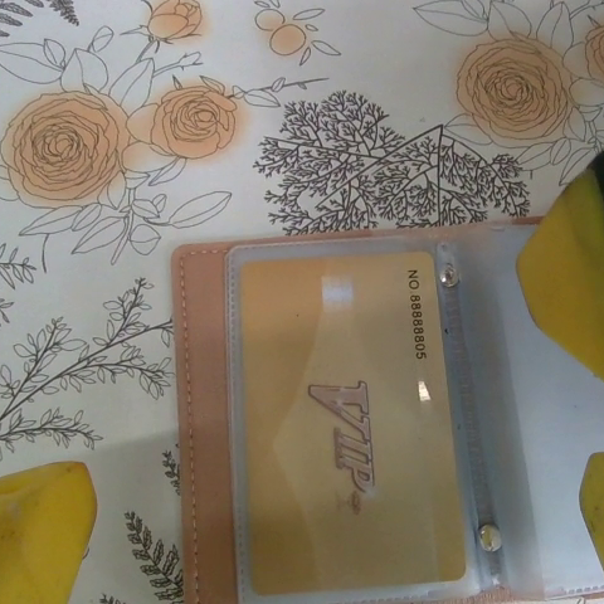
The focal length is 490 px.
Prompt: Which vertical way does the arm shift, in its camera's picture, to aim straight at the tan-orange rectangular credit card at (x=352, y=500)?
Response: down

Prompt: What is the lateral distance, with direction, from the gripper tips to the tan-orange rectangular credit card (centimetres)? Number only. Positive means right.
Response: +0.5

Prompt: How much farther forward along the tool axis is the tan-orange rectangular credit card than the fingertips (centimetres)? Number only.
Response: 2.2

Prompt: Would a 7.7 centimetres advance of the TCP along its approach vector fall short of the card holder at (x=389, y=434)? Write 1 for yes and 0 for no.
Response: 0

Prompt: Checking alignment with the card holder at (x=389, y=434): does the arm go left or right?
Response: right

